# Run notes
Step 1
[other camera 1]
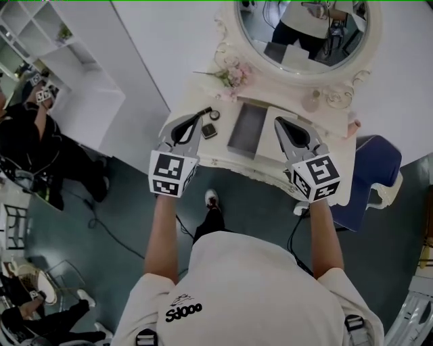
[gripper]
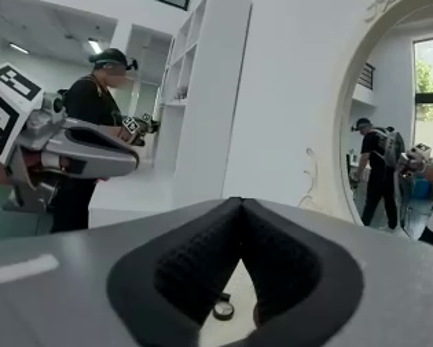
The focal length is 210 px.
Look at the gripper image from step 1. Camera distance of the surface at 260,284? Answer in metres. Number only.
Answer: 0.106
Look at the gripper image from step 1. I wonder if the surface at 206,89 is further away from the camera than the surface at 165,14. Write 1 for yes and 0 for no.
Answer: 0
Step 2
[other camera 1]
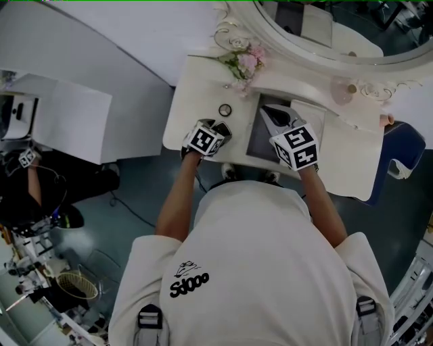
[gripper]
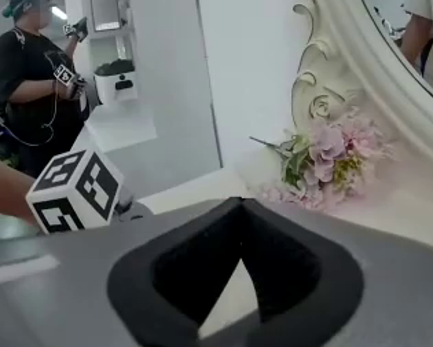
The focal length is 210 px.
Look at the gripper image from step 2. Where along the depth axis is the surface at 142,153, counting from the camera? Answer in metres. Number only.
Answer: 0.833
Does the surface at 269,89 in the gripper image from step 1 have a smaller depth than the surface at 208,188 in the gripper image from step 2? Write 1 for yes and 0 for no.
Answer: 0
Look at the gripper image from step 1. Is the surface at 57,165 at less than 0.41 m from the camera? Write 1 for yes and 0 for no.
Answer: 1
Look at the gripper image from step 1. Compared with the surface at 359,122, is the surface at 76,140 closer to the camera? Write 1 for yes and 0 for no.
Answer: 1
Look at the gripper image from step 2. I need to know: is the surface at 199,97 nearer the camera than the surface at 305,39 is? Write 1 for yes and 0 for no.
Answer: 0
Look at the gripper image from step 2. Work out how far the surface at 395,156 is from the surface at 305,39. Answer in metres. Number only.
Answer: 0.229
